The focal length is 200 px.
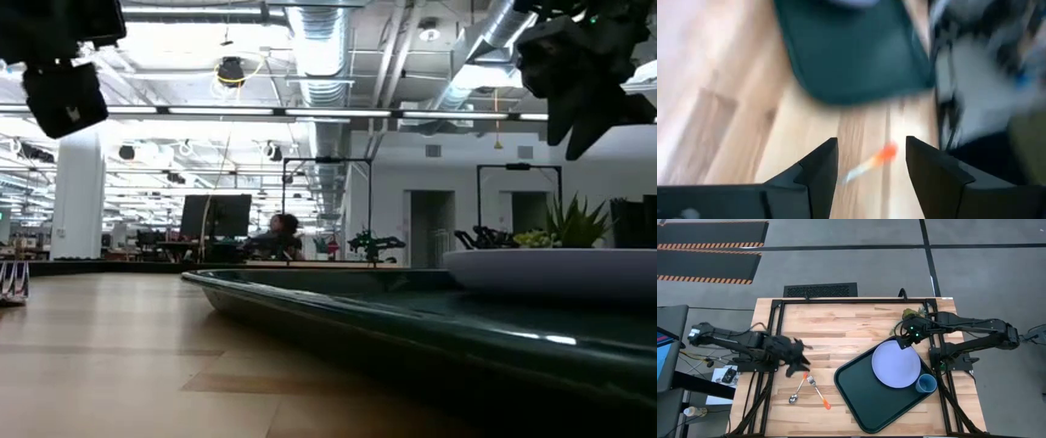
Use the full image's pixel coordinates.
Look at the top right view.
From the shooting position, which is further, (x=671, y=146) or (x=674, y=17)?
(x=674, y=17)

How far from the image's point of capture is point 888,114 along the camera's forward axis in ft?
1.197

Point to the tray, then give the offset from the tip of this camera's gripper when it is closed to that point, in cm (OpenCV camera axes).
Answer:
(852, 55), offset (-1.3, -12.3, 25.4)

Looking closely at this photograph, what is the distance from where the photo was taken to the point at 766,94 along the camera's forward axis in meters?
0.255

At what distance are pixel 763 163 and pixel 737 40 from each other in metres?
0.166

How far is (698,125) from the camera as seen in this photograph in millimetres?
205

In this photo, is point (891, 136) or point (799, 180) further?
point (891, 136)

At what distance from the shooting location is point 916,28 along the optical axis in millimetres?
518

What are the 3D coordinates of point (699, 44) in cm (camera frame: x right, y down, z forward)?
(-18.3, -7.9, 23.2)

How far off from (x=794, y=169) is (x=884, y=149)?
0.277 meters

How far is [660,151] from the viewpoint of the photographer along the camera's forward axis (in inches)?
7.22

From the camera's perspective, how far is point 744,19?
273 mm

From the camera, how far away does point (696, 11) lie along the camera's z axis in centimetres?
24.2

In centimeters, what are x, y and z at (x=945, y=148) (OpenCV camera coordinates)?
(19.7, 7.9, 41.7)

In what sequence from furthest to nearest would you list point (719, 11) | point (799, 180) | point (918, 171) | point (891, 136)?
point (891, 136) > point (719, 11) > point (918, 171) > point (799, 180)

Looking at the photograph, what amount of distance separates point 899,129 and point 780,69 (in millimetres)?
229

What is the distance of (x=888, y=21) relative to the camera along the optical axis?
18.41 inches

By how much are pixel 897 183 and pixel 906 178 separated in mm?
23
